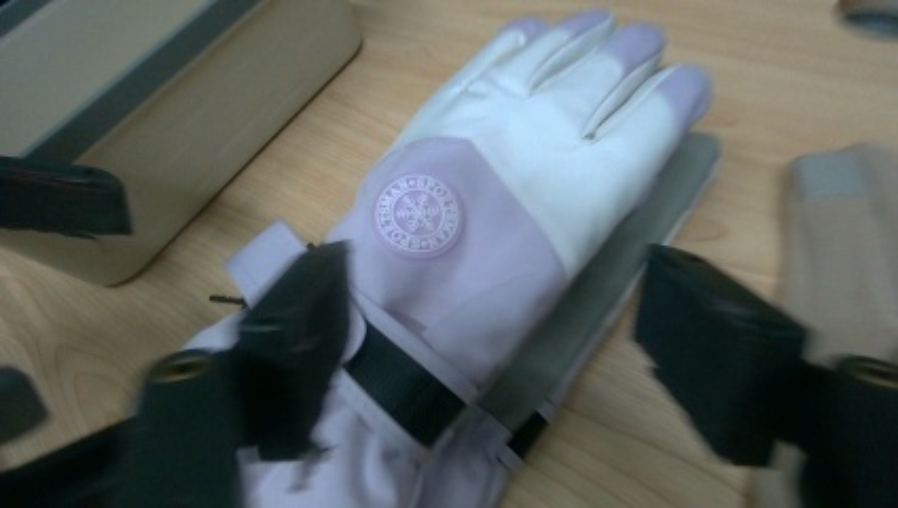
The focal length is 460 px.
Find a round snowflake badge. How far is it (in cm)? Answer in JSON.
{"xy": [416, 210], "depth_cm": 14.8}
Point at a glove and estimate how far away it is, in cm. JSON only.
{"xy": [515, 170], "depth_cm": 15.4}
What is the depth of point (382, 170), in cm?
16.2
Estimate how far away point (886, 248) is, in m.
0.171
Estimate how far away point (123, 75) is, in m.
0.218
